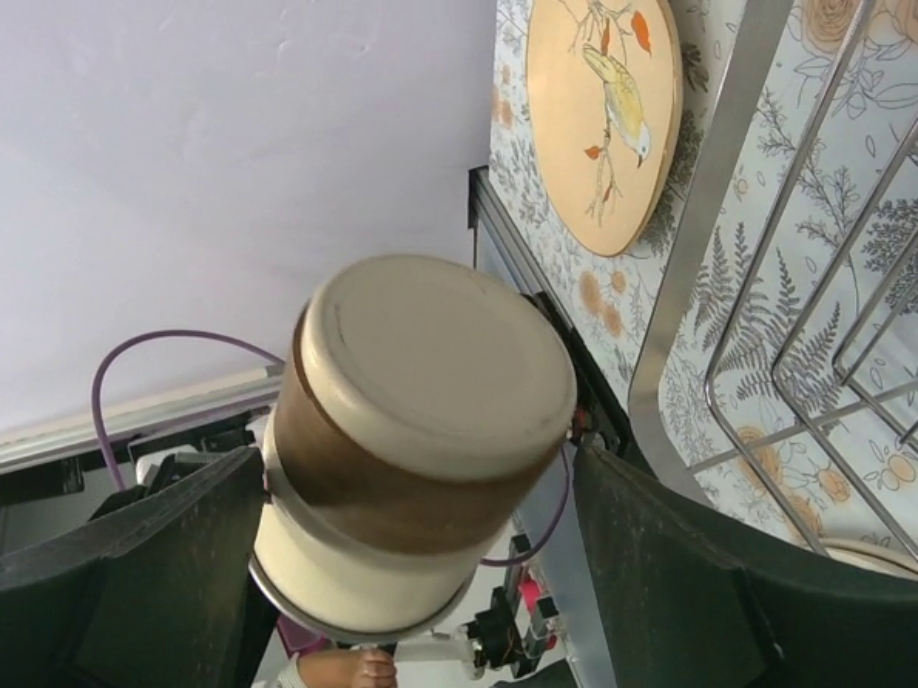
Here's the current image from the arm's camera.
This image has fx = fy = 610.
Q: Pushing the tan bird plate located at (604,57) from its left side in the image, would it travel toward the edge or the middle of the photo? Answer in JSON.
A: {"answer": "the edge"}
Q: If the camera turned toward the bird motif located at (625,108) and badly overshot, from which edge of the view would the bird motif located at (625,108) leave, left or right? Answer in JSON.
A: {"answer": "left"}
